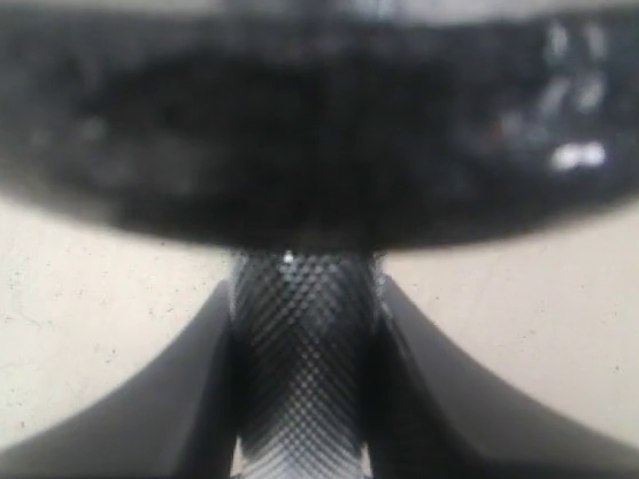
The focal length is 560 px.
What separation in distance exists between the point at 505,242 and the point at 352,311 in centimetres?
16.2

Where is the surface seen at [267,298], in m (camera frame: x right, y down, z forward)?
(-0.009, 0.010, 0.101)

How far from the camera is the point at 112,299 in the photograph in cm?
24.0

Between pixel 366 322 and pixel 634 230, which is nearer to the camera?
pixel 366 322

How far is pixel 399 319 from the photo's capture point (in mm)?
104

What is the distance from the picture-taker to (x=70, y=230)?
244 millimetres

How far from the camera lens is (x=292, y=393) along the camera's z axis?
103 mm

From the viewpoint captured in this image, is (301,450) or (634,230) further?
(634,230)

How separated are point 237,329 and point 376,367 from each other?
27 mm

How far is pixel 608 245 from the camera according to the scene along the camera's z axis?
24.6 centimetres

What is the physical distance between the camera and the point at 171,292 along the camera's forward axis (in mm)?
240

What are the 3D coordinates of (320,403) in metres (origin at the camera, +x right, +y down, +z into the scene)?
(0.000, 0.029, 0.103)

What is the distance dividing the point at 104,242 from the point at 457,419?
206 mm

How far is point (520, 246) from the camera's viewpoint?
24.5 centimetres

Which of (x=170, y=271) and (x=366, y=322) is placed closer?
(x=366, y=322)

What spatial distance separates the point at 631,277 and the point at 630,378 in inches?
1.62

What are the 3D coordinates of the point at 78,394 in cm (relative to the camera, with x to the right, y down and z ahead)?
(-9.9, 6.4, 23.4)

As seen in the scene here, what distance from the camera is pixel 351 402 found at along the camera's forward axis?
0.11 meters

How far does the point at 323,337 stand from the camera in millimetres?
102

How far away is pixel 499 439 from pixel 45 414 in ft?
0.72
